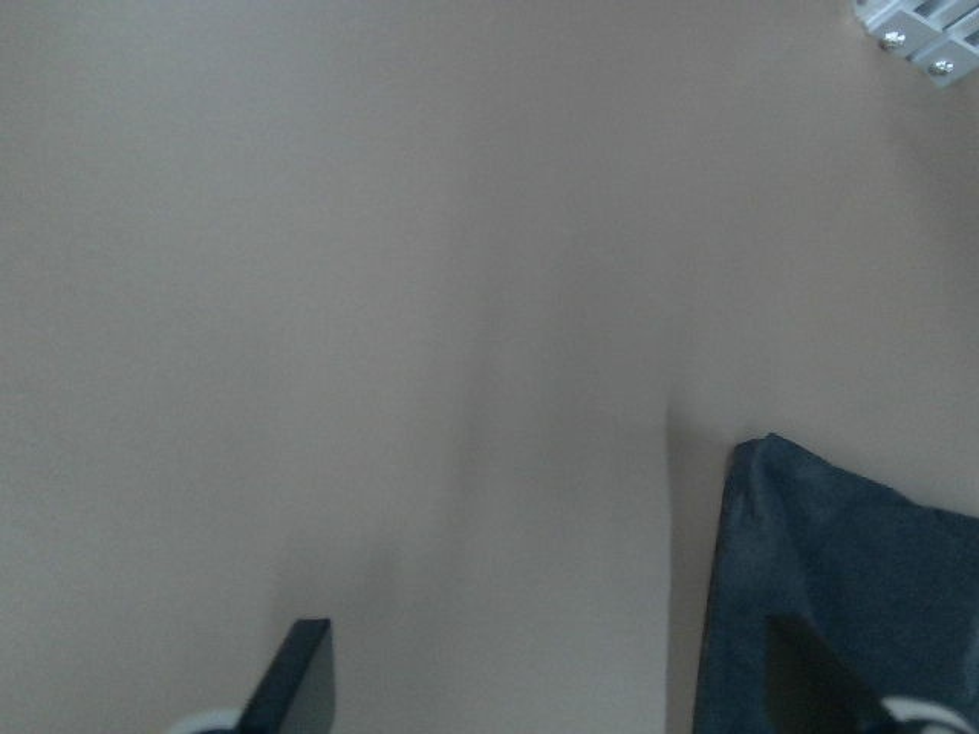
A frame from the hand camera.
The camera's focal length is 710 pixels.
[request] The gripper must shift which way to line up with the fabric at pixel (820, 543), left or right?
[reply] From what I can see, right.
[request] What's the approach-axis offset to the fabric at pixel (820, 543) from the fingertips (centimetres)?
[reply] 9.9cm from the fingertips.
